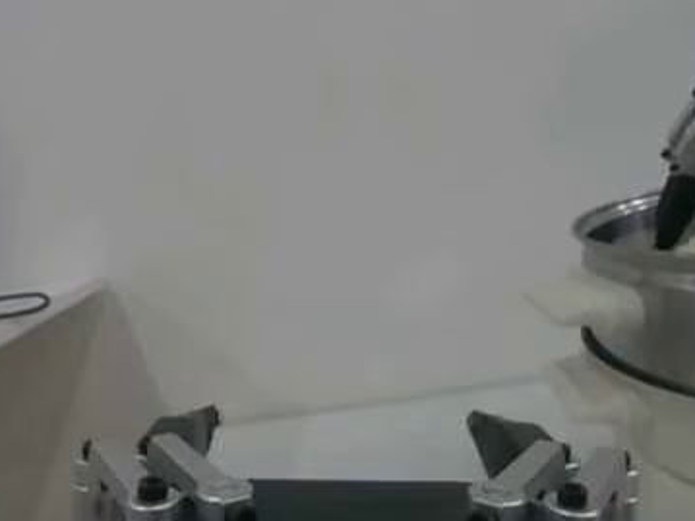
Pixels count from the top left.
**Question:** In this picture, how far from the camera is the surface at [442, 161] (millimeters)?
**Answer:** 689 mm

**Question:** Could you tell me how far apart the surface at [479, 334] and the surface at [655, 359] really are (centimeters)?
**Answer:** 36.9 cm

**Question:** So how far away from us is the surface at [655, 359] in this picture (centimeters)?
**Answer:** 35.3 cm

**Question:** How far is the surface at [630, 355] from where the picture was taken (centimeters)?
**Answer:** 37.4 cm

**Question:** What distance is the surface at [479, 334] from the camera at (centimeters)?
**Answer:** 72.0 cm

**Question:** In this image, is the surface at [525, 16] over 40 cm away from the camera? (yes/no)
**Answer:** yes

